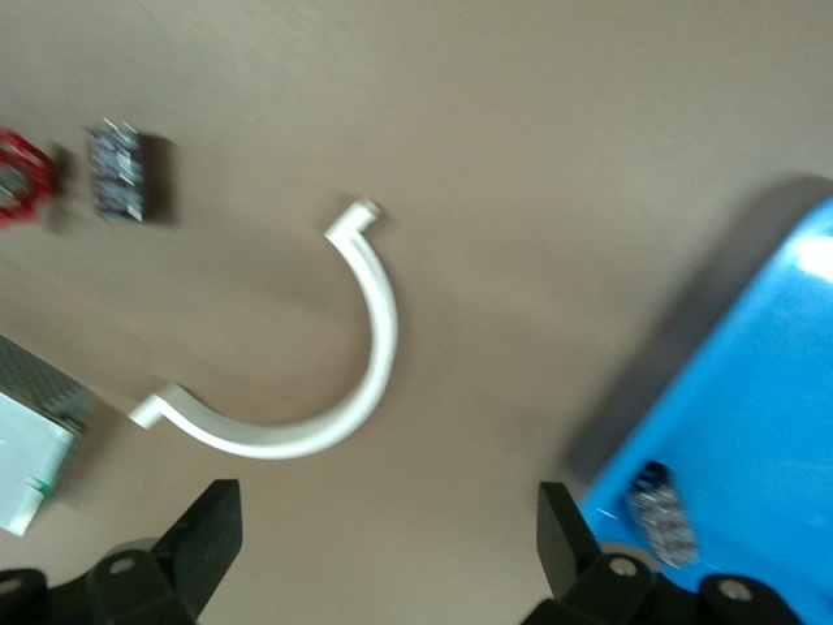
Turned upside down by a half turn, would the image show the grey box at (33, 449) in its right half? yes
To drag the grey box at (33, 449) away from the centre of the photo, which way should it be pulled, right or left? left
